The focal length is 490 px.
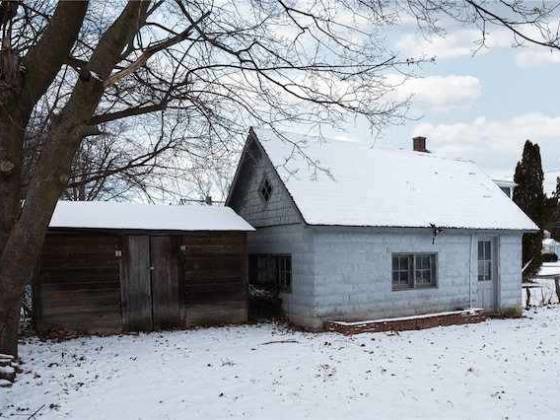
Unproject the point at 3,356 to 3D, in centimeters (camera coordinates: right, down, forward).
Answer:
(-403, 213, 719)

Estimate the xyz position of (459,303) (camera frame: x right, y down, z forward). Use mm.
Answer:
(5280, 2735, 14252)

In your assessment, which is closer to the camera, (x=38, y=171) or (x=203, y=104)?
(x=38, y=171)

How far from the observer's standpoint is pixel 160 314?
11.9m

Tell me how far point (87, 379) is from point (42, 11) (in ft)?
25.9

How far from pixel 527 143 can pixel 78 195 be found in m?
22.5

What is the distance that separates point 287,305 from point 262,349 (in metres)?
3.39

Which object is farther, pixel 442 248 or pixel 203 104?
pixel 442 248

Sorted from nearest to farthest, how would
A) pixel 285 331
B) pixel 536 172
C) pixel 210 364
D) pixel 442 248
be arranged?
pixel 210 364
pixel 285 331
pixel 442 248
pixel 536 172

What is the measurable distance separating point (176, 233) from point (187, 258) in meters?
0.72

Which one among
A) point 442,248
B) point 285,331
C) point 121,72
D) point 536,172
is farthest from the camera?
point 536,172

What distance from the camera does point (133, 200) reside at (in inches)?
862

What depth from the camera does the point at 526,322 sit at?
551 inches

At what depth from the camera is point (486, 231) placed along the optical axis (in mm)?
14790

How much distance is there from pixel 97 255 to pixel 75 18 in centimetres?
585

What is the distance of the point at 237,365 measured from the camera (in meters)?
8.40

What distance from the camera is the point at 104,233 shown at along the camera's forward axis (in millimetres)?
11404

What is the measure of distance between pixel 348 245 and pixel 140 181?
23.9 feet

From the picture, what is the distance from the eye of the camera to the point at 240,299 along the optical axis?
12886 millimetres

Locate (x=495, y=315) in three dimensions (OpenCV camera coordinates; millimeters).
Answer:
(6752, 3324, 15205)

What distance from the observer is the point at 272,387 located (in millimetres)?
7096

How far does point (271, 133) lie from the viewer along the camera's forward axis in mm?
14514

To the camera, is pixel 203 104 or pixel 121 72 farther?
pixel 203 104
